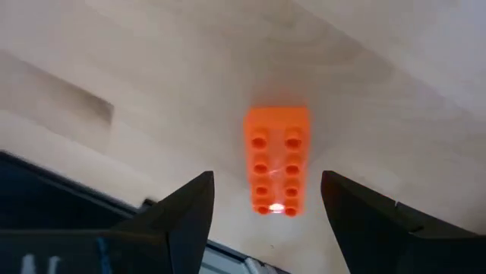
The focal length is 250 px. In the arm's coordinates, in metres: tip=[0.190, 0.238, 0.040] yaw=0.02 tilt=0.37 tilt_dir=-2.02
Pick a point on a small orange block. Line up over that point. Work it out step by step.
Small orange block: at (276, 164)
Where the gripper would land: (273, 142)
Offset right in the picture ≈ 0.003 m
Offset up in the picture ≈ -0.014 m
Picture right, in the arm's axes = (cos(yaw), sin(yaw)) = (cos(0.02), sin(0.02)) = (1.000, 0.020)
Picture up, in the arm's axes = (-sin(yaw), cos(yaw)) = (-0.020, 1.000)
Move = offset right · picture right + offset up · picture up = 0.003 · (1.000, 0.020) + (-0.014) · (-0.020, 1.000) = (0.003, -0.014) m
Goal = tip + move = (0.190, 0.238) + (0.003, -0.014) = (0.193, 0.224) m
Distance to move = √(0.003² + (-0.014)²) = 0.014 m
Lined up to begin with (within 0.02 m)? 0.014 < 0.02, so yes
